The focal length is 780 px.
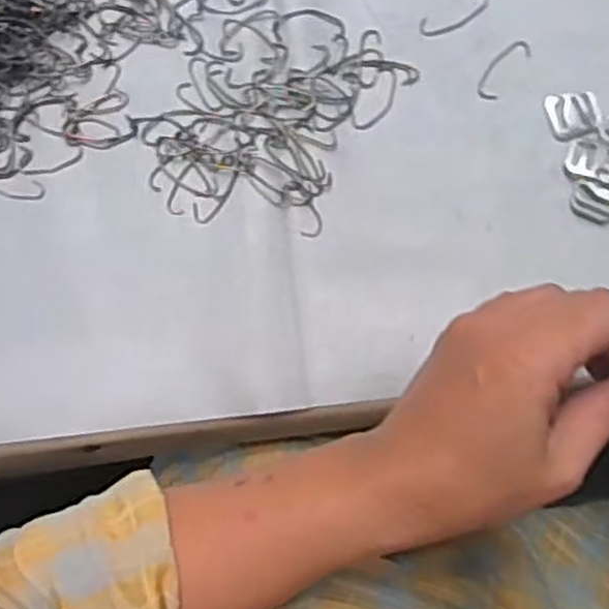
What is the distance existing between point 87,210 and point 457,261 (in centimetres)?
20.2

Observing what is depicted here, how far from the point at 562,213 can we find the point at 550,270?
31 mm

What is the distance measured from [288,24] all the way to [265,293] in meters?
0.149

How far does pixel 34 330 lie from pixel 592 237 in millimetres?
300

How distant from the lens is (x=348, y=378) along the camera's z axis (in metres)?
0.413

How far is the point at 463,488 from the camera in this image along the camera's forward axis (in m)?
0.302

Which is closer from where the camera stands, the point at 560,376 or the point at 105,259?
the point at 560,376

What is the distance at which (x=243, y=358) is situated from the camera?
1.367 feet

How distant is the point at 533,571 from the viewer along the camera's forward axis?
43.8 centimetres

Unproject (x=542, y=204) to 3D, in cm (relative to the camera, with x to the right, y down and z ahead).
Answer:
(12.3, -5.4, 41.7)

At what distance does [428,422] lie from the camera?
309 mm

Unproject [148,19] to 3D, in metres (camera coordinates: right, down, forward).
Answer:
(-0.089, -0.162, 0.426)

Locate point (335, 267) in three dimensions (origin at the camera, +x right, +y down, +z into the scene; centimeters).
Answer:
(1.6, -2.1, 41.8)

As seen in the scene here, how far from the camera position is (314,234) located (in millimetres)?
419

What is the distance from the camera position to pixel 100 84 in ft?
1.396

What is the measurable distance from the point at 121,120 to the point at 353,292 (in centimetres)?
15.9

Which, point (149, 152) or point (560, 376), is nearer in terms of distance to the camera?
point (560, 376)

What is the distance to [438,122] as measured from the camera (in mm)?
422

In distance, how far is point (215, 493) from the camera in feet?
1.103
